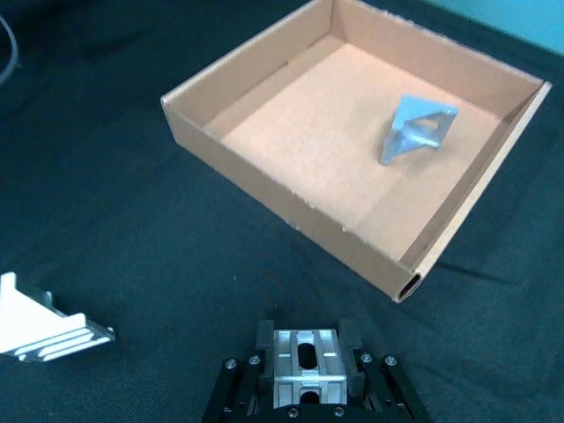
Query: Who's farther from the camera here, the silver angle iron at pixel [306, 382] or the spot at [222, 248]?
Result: the spot at [222, 248]
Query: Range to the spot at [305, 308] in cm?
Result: about 20.4 cm
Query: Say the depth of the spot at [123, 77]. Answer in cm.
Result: about 30.7 cm
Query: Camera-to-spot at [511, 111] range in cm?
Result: about 28.3 cm
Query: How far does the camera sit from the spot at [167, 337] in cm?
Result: about 19.3 cm
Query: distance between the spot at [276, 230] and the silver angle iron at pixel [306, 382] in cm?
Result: about 11.0 cm
